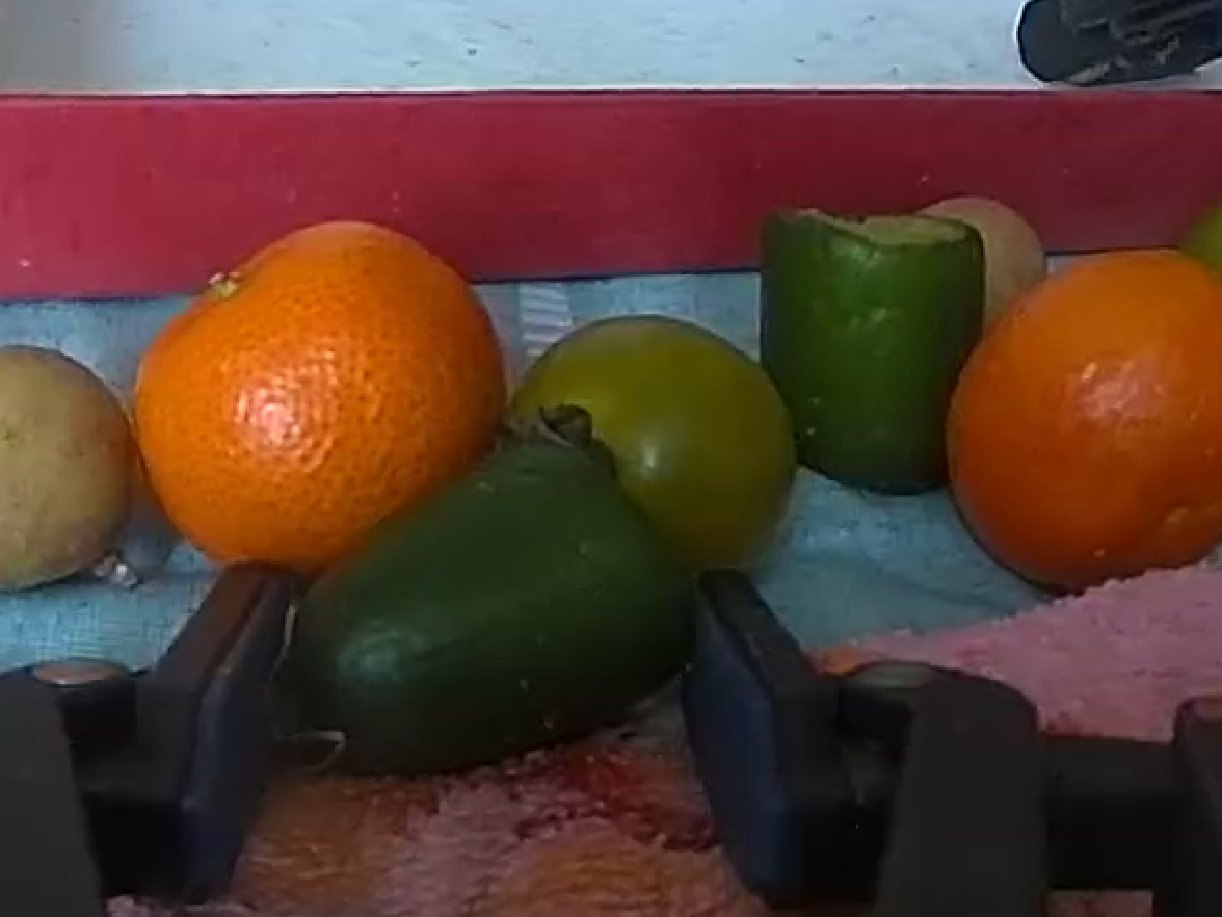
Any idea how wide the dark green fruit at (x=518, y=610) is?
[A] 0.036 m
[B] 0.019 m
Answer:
A
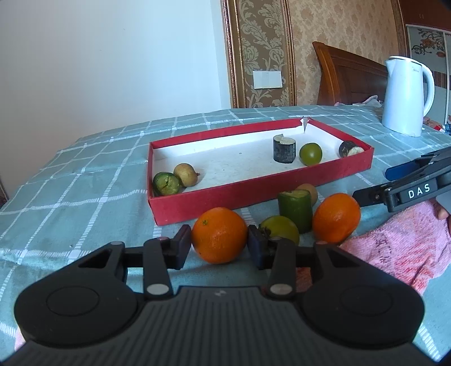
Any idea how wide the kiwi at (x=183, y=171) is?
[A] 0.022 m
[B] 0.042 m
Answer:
A
